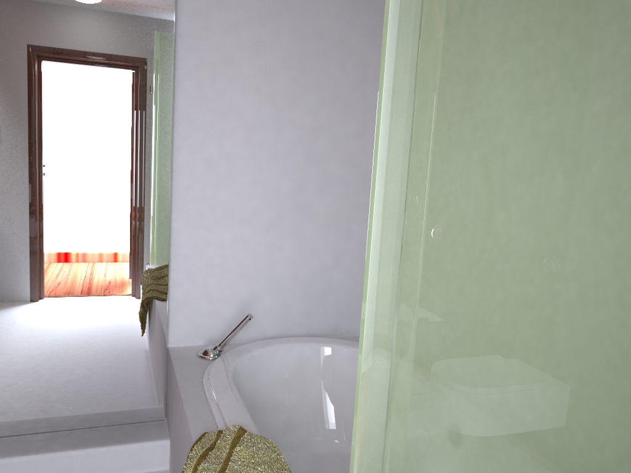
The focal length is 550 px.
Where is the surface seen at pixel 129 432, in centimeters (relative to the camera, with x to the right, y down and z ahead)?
(-76, 80, 224)

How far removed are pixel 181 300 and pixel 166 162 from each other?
1.91 ft

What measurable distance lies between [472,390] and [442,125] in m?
0.24

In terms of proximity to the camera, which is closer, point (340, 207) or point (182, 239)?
point (182, 239)

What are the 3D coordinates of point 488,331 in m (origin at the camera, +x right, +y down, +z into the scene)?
(0.14, 0.08, 0.44)

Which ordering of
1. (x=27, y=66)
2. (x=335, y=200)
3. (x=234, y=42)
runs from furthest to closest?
(x=335, y=200) > (x=234, y=42) > (x=27, y=66)

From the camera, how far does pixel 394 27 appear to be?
1.77 feet

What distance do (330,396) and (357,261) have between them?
62 cm

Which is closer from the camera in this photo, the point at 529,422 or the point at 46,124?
the point at 529,422

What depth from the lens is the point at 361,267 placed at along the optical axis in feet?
8.47

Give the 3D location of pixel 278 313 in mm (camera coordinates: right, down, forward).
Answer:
(-166, 347, 2474)

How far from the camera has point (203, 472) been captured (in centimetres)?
139

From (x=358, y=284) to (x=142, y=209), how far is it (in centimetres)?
104

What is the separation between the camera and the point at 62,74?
6.60 feet

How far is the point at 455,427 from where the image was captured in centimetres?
48

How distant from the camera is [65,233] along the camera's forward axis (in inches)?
82.6

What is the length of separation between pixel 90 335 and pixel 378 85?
5.33ft

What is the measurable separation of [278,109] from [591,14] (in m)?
2.05

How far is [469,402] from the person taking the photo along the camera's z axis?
1.51ft

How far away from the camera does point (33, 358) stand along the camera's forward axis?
2129 millimetres

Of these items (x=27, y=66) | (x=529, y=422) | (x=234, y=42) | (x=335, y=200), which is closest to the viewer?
(x=529, y=422)

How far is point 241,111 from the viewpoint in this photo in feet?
7.47

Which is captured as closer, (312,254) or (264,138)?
(264,138)
